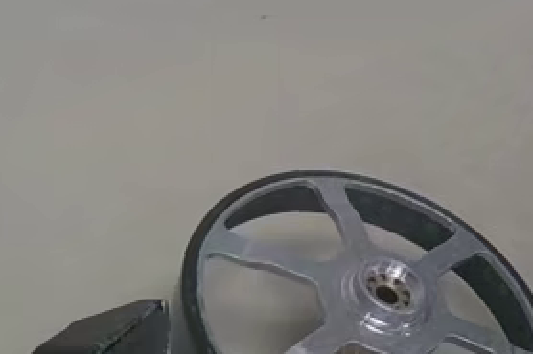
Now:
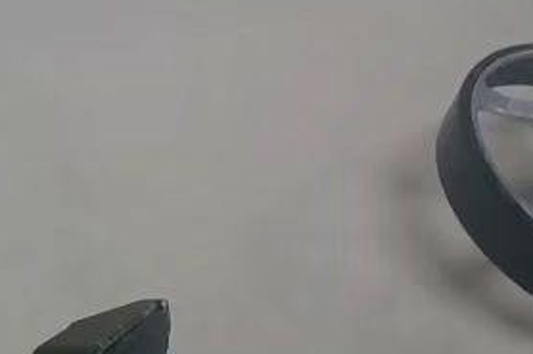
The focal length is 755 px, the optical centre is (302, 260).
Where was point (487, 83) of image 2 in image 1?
[233, 219]
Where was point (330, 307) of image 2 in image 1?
out of view
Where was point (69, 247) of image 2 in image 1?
out of view
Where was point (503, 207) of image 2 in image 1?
out of view
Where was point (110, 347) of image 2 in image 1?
on the gripper
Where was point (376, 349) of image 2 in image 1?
out of view
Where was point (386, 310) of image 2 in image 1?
out of view
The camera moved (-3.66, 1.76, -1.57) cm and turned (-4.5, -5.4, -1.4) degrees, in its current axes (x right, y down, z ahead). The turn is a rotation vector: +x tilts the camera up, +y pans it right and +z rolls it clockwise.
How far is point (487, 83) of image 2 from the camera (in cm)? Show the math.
In image 1: (233, 219)
Lens distortion: small
With the camera's turn undone = (233, 219) rotated by (4.5, 5.4, 1.4) degrees = (306, 159)
Shift in x = 306 - 487 = -181 px
Pixels from centre = 306 - 302 = 4 px
Depth = (focal length * move right - pixels from centre * move ahead) / shift = (755 * (-3.66) - 4 * (-1.57)) / (-181) = (-2763.3 - (-6.28)) / (-181) = -2757.02 / (-181) = 15.2 cm
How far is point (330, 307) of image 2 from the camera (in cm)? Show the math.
In image 1: out of view, so can't triangulate
Depth by eye ~ 14.7 cm
